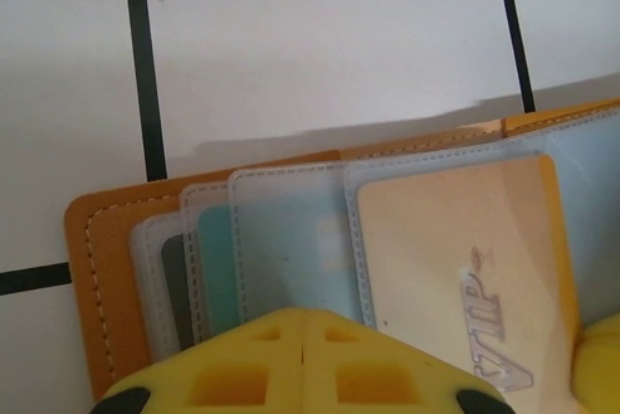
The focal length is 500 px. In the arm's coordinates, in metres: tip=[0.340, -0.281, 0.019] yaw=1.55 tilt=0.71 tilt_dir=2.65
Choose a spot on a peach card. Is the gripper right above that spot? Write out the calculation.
Peach card: pixel (468, 264)
Spot straight below the gripper: (282, 323)
Gap right in the image: about 0.036 m
Gap up in the image: about 0.012 m
Image right, in the arm's axes = (cos(yaw), sin(yaw)) = (cos(1.55), sin(1.55)) = (0.021, 1.000)
Image up, in the arm's axes = (-sin(yaw), cos(yaw)) = (-1.000, 0.021)
Move = gap right * image right + gap up * image up = 0.036 * (0.021, 1.000) + 0.012 * (-1.000, 0.021) = (-0.011, 0.036) m
Target = tip + move = (0.340, -0.281) + (-0.011, 0.036) = (0.329, -0.245) m
Length of the move = sqrt((-0.011)^2 + 0.036^2) = 0.038 m
Lined up (within 0.02 m)? 0.038 >= 0.02, so no
